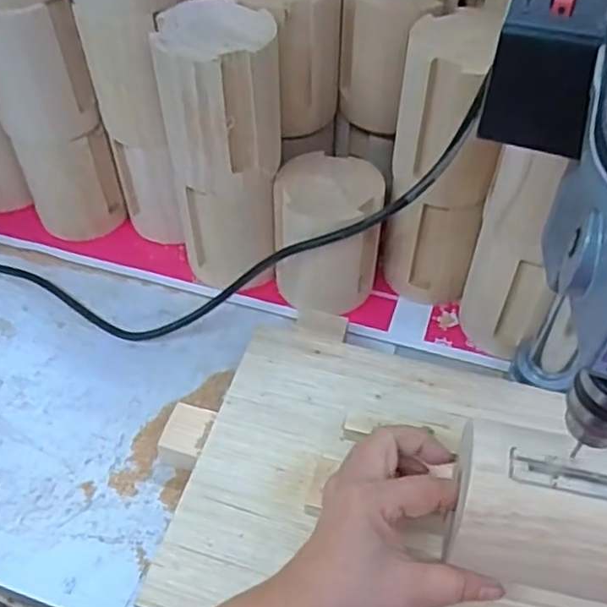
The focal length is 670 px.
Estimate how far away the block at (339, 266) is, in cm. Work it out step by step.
Edges: (329, 155), (329, 313)
Actual span ≈ 12.3 cm
Span in pixels = 313 − 155 = 158 px
Depth = focal length × actual span / span in pixels = 670 × 12.3 / 158 = 52.2 cm
